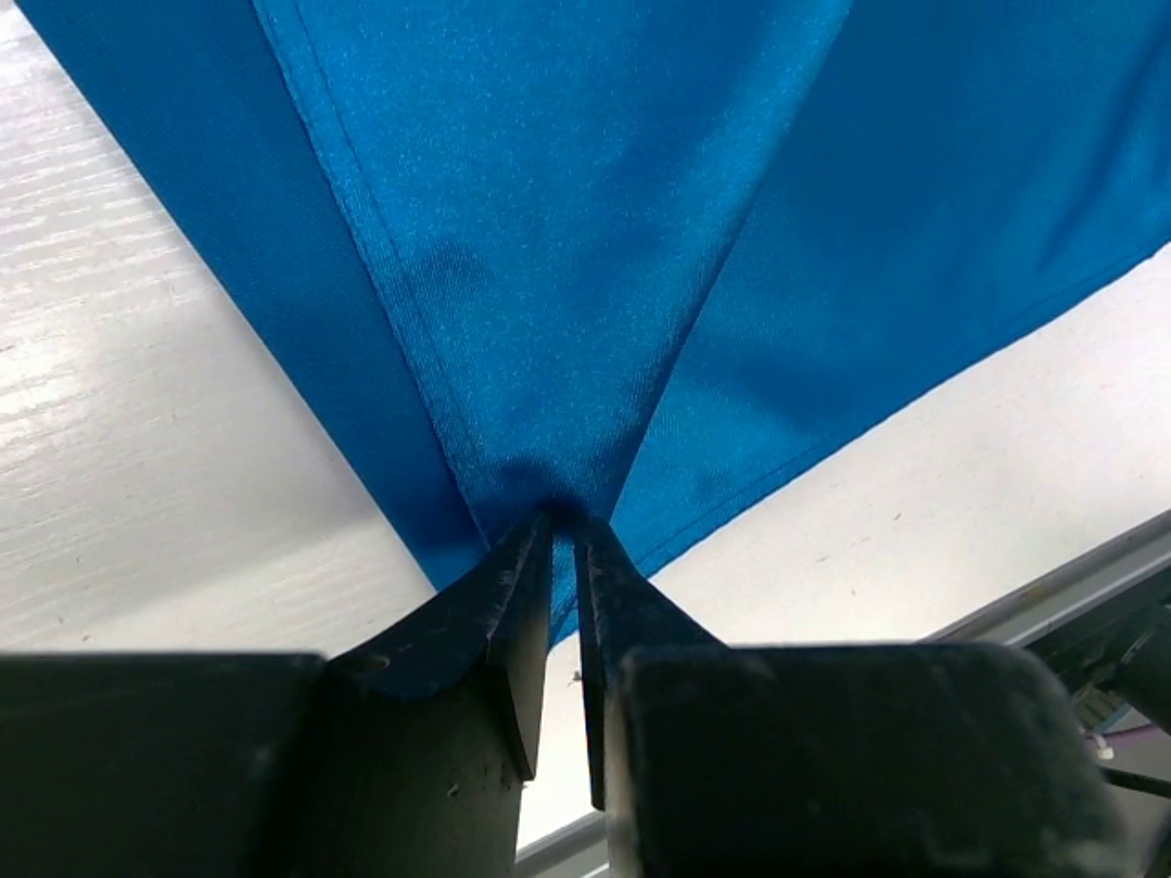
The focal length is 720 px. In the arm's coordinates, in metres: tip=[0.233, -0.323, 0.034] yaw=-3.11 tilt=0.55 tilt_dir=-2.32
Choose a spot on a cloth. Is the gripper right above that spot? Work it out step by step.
Cloth: at (612, 256)
Going straight down, the gripper lands at: (530, 480)
Gap right in the picture ~ 0.019 m
Gap up in the picture ~ 0.050 m
Picture right, in the arm's axes = (cos(yaw), sin(yaw)) = (cos(-3.11), sin(-3.11)) = (-1.000, -0.032)
Picture up, in the arm's axes = (-sin(yaw), cos(yaw)) = (0.032, -1.000)
Move = gap right * picture right + gap up * picture up = 0.019 * (-1.000, -0.032) + 0.050 * (0.032, -1.000) = (-0.017, -0.051) m
New position = tip + move = (0.233, -0.323) + (-0.017, -0.051) = (0.216, -0.374) m
Distance to move = sqrt((-0.017)**2 + (-0.051)**2) = 0.054 m
Lined up (within 0.02 m)? 0.054 >= 0.02, so no
